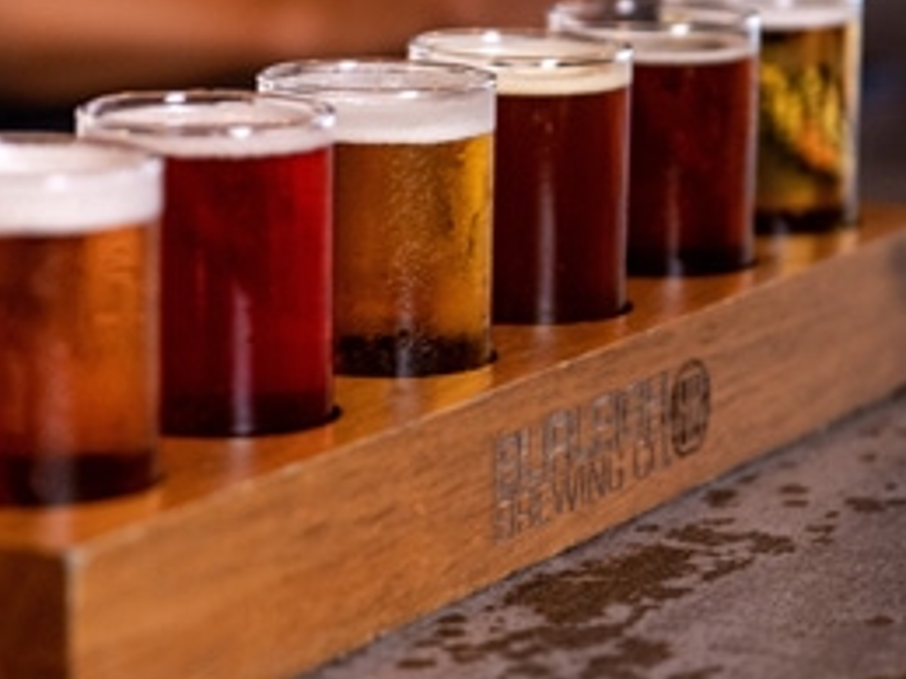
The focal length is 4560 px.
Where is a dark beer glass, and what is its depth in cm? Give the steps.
Pixel: (19, 316)
Edges: (15, 134), (26, 502)
Apparent size = sqrt((26 - 15)^2 + (502 - 134)^2) = 368 px
True size ≈ 7.7 cm
Distance from the camera = focal length * true size / apparent size = 4560 * 7.7 / 368 = 95.4 cm
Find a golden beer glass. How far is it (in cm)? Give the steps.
Pixel: (407, 208)
Edges: (390, 57), (425, 376)
Apparent size = sqrt((425 - 390)^2 + (376 - 57)^2) = 321 px
True size ≈ 7.5 cm
Distance from the camera = focal length * true size / apparent size = 4560 * 7.5 / 321 = 106.5 cm
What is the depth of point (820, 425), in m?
1.220
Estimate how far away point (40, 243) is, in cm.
95.1
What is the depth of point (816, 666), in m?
0.999
